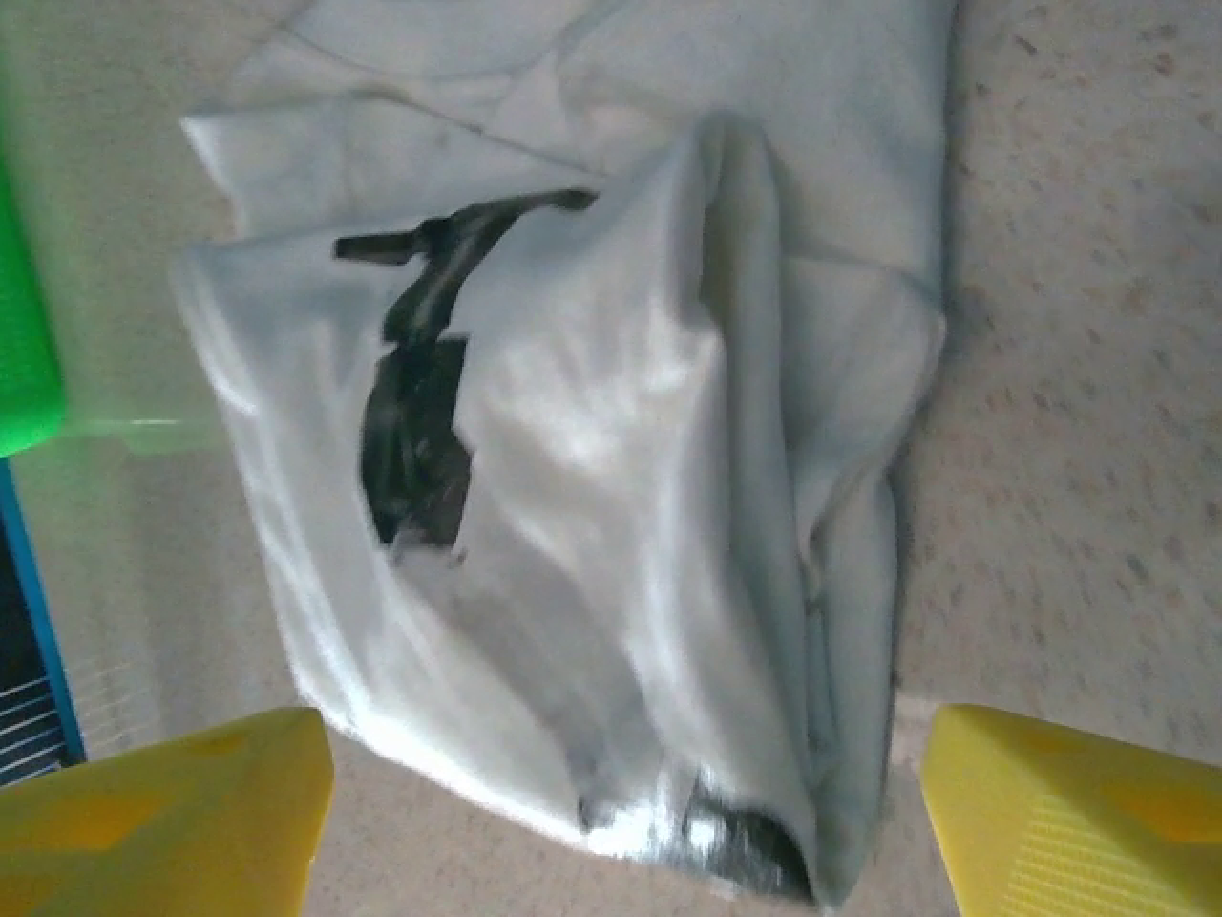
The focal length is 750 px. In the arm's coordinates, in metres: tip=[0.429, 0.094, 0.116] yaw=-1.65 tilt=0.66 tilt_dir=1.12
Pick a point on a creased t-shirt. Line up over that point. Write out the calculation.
Creased t-shirt: pixel (631, 518)
Going straight down, the gripper lands at: (879, 533)
Offset right in the image ≈ -0.042 m
Offset up in the image ≈ 0.006 m
Image right, in the arm's axes = (cos(yaw), sin(yaw)) = (cos(-1.65), sin(-1.65)) = (-0.079, -0.997)
Image up, in the arm's axes = (-sin(yaw), cos(yaw)) = (0.997, -0.079)
Move = offset right × image right + offset up × image up = -0.042 × (-0.079, -0.997) + 0.006 × (0.997, -0.079) = (0.009, 0.041) m
Goal = tip + move = (0.429, 0.094) + (0.009, 0.041) = (0.438, 0.135) m
Length of the move = √(0.009² + 0.041²) = 0.042 m
Lined up to begin with (within 0.02 m)? 0.042 ≥ 0.02, so no
